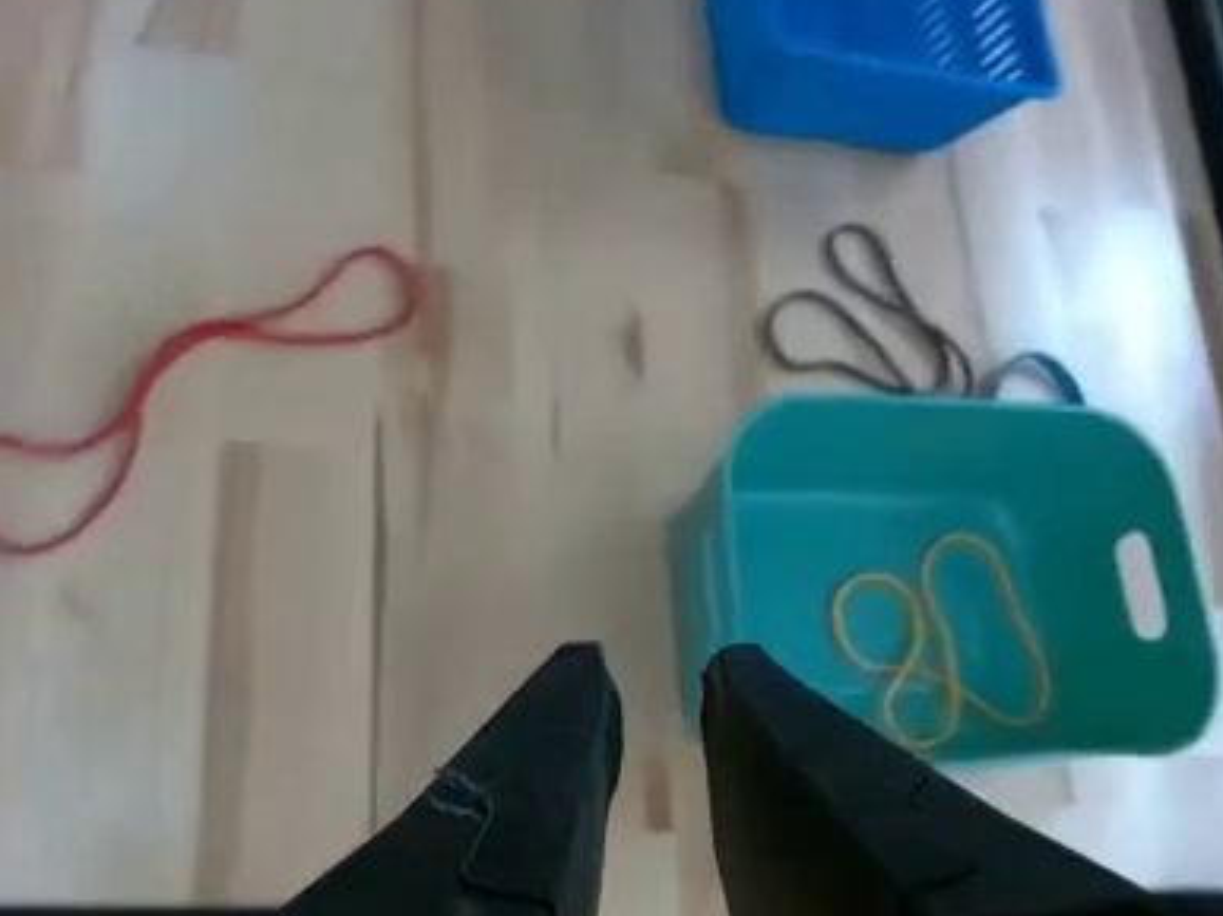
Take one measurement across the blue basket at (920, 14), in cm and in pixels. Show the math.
Physical size ≈ 11.7 cm
Opposite edges: (714, 53), (1050, 53)
Apparent size = 1050 − 714 = 336 px
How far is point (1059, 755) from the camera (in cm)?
29.7
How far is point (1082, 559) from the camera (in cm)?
33.9
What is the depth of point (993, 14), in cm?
37.7
